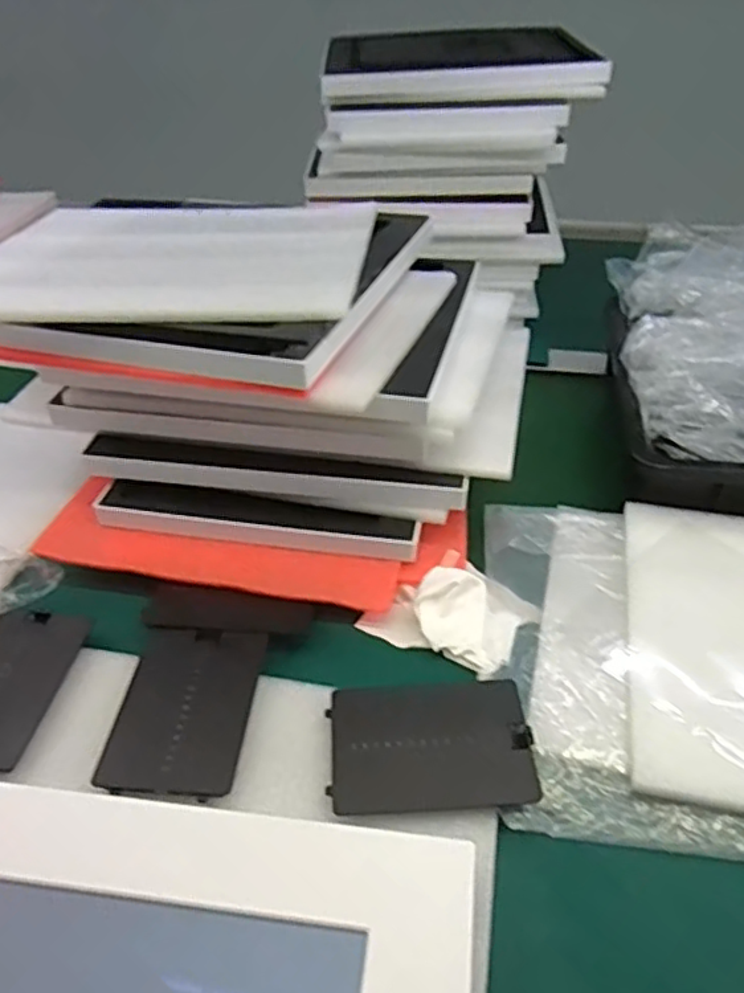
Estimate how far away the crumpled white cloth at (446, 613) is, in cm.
53.4
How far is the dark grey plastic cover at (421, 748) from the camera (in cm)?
45.1
